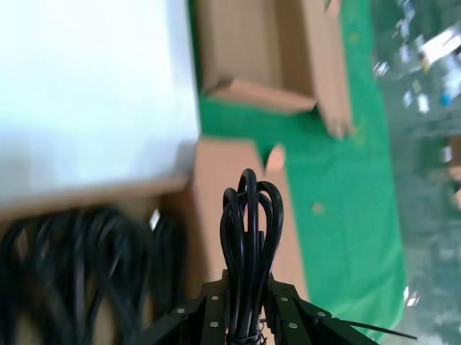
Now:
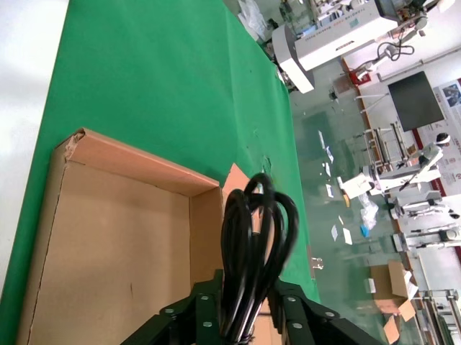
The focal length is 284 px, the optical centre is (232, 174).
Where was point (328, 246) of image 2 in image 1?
[398, 115]
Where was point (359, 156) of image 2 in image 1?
[449, 11]
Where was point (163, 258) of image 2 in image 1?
[259, 18]
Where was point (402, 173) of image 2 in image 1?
out of view
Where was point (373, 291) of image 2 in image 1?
[448, 159]
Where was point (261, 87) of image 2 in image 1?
out of view
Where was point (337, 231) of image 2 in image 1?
[410, 99]
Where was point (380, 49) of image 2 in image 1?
out of view
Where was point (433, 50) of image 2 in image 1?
out of view
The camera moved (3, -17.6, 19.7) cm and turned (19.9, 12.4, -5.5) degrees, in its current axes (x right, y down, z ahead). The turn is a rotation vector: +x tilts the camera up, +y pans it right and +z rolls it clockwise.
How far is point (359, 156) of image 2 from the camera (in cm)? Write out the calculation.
Match in image 1: (449, 11)
Lens distortion: small
Corrected for the turn = (449, 11) rotated by (-19.9, -12.4, 5.5) degrees = (355, 149)
Parallax in y = 149 - 156 = -7 px, too small to triangulate
Estimated depth ≈ 536.9 cm
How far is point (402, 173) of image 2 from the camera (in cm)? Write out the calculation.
Match in image 1: out of view, so can't triangulate
Estimated depth ≈ 472.2 cm
